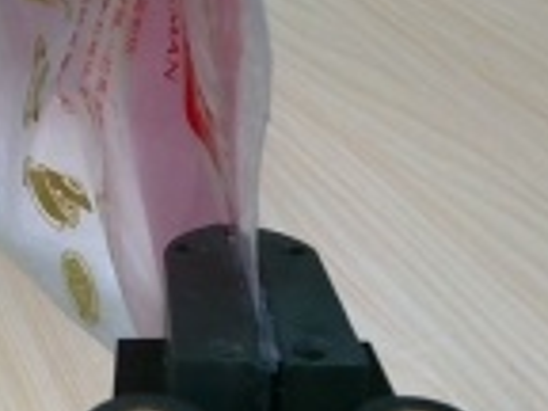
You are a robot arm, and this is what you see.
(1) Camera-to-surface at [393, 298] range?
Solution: 34.1 cm
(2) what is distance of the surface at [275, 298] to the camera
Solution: 9.3 cm
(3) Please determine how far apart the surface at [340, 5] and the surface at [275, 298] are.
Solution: 42.2 cm
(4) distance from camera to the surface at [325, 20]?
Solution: 48.3 cm
